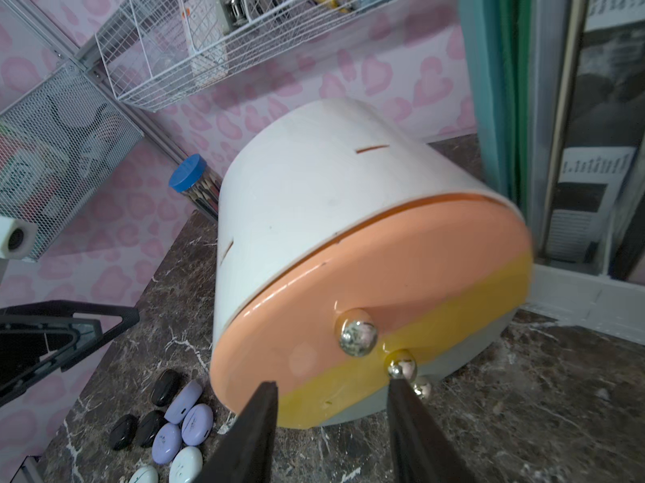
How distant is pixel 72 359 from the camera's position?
205mm

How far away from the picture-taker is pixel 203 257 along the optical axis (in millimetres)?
672

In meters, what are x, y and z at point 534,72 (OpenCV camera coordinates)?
(0.108, -0.080, 0.135)

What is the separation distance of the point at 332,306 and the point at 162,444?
1.469 feet

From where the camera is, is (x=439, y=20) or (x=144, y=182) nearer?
(x=439, y=20)

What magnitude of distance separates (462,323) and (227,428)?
0.37m

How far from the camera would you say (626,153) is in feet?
0.60

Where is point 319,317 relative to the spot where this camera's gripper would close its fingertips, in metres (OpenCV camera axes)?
(-0.004, -0.014, 0.047)

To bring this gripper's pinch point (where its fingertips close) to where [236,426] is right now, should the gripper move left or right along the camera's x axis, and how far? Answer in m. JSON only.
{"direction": "left", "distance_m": 0.027}

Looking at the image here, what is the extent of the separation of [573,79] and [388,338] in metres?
0.19

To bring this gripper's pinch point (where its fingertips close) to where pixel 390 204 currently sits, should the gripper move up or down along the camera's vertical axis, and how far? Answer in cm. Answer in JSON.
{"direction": "up", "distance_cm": 6.7}

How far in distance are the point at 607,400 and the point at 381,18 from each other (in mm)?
508

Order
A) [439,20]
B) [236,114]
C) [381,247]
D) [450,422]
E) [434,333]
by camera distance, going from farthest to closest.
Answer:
[236,114] > [439,20] > [450,422] > [434,333] > [381,247]

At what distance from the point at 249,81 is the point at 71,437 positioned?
0.77 metres

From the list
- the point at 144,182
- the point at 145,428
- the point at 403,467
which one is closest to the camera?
the point at 403,467

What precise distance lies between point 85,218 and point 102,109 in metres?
0.24

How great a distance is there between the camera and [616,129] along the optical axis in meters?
0.17

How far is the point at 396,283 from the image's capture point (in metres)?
0.14

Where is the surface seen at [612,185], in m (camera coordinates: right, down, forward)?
(0.224, -0.041, 0.203)

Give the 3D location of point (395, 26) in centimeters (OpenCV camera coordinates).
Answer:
(11.3, -30.9, 41.5)

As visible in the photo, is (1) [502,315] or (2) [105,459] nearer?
(1) [502,315]

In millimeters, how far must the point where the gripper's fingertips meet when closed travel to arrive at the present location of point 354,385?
121

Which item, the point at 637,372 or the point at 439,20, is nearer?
the point at 637,372

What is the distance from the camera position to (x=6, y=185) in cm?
52.1

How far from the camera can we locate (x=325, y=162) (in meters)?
0.17

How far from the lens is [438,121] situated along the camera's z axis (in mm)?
503

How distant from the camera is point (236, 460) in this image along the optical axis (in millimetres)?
67
